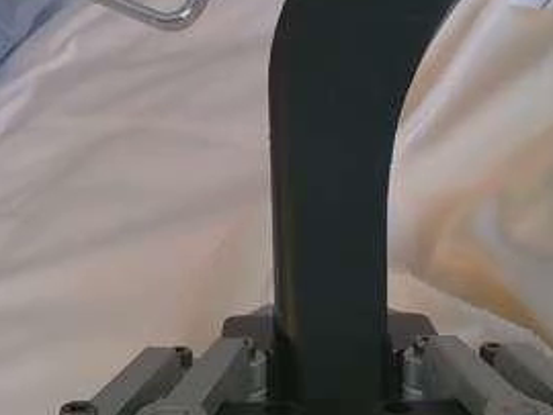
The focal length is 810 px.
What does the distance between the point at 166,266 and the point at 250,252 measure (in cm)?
4.9

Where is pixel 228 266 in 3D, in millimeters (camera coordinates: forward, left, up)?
(358, 21, -26)

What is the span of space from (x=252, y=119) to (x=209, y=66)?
8.4 cm

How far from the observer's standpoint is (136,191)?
1.445 ft

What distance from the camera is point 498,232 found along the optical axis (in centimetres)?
27.9

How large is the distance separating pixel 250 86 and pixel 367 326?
279 millimetres

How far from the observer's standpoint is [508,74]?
29.6 centimetres

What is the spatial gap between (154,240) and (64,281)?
60 mm

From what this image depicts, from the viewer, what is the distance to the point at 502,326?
0.246 m

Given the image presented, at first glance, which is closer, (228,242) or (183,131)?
(228,242)

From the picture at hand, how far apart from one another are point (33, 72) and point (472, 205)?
0.494 metres

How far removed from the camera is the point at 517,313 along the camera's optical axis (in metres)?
0.249

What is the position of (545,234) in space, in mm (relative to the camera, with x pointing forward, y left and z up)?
(263, -88, -8)

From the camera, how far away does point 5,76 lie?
74.2 cm

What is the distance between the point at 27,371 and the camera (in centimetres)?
39.5

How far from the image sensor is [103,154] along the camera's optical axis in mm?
490

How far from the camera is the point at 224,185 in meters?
0.399

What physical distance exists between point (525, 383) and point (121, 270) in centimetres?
27.2

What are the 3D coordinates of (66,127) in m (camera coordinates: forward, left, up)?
(0.555, 0.145, 0.055)
